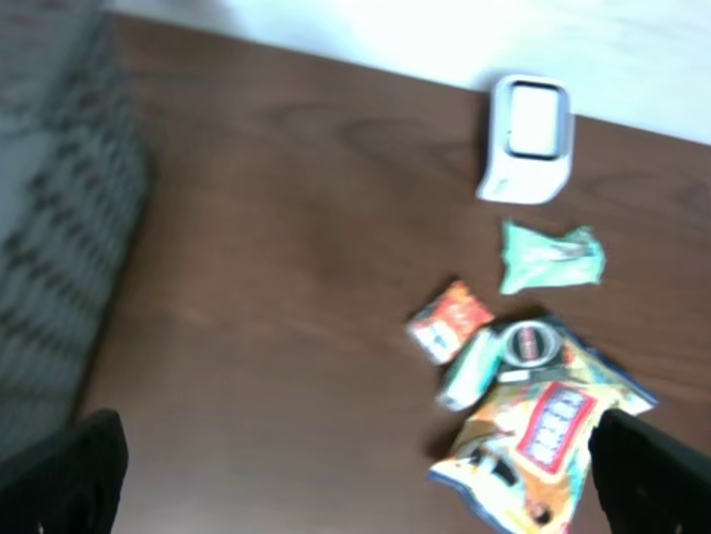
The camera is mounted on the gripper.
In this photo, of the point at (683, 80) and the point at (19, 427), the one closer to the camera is the point at (19, 427).
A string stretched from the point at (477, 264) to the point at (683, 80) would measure 0.321 metres.
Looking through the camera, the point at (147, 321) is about 0.467 metres away.
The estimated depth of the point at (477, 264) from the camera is 0.540 metres.
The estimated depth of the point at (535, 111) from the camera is 0.519 metres.
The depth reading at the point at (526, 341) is 0.472 metres.
